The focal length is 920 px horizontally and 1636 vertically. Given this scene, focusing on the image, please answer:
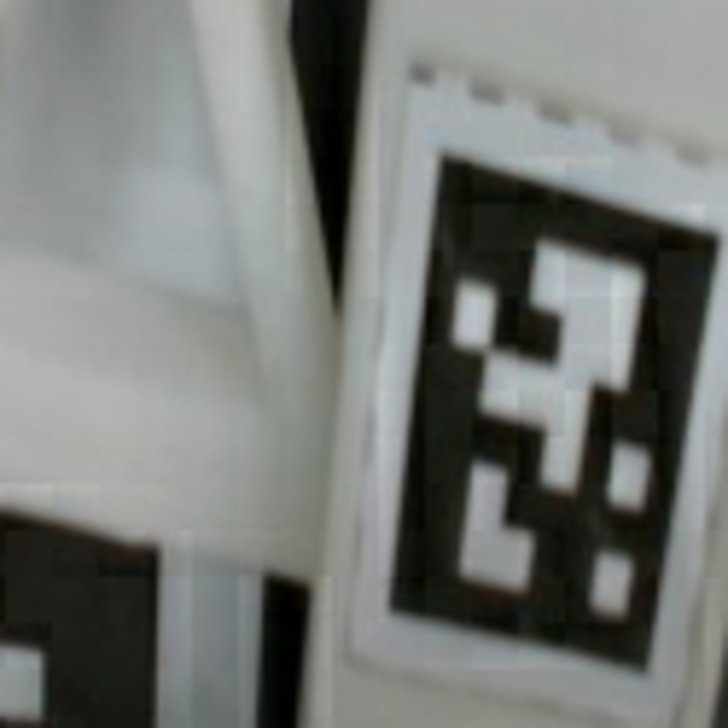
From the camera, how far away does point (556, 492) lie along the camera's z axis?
0.220 ft

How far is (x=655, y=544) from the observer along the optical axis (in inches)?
2.66

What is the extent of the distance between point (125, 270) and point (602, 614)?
51 mm

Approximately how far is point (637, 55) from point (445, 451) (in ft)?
0.068

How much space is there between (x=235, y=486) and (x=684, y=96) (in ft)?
0.128

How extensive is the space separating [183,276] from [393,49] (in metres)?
0.040

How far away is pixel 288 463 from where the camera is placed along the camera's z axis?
0.076 m

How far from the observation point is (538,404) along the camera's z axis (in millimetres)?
66

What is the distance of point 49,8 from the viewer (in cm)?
8.9

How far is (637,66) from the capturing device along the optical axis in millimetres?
60

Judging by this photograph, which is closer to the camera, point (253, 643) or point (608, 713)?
point (608, 713)

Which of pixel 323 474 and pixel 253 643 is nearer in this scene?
pixel 323 474

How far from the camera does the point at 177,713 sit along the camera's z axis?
10.7 centimetres

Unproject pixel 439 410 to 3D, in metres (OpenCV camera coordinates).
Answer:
(0.005, 0.002, 0.066)

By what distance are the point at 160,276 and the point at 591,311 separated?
0.048 m

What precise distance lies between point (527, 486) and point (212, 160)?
4.0 cm

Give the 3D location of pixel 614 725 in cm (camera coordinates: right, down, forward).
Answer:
(1.9, 1.6, 7.1)

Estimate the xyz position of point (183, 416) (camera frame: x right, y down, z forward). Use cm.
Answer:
(-1.4, 0.2, 7.6)

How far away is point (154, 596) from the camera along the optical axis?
104mm

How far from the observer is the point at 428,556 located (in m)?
0.068

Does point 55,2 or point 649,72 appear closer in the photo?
point 649,72
